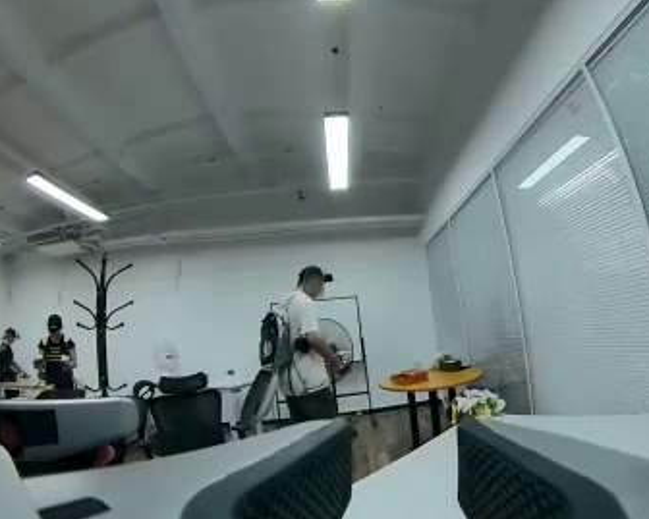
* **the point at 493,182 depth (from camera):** 2.05 m
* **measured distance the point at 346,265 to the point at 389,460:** 2.86 m
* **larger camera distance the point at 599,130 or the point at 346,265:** the point at 346,265
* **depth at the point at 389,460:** 2.48 m
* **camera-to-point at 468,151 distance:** 2.49 m
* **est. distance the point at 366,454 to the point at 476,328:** 1.78 m
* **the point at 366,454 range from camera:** 2.70 m
